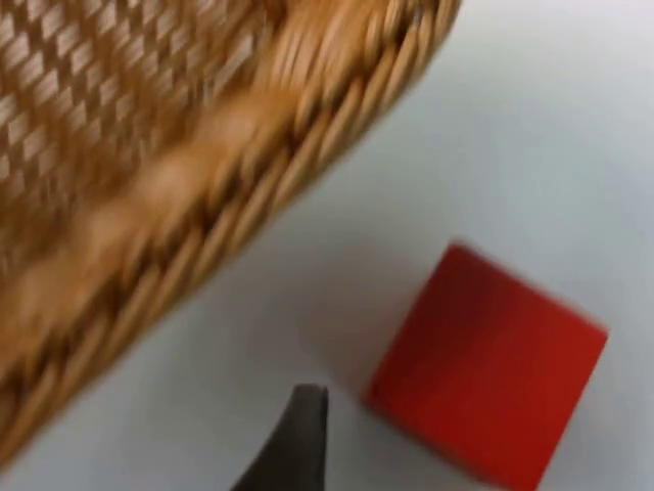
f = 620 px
camera-to-pixel <308, 220> distance: 0.231 metres.
straight-line distance pixel <399, 196> to pixel <191, 338>: 0.092 metres.
true distance pixel <308, 220> to pixel <322, 360>: 0.052 metres.
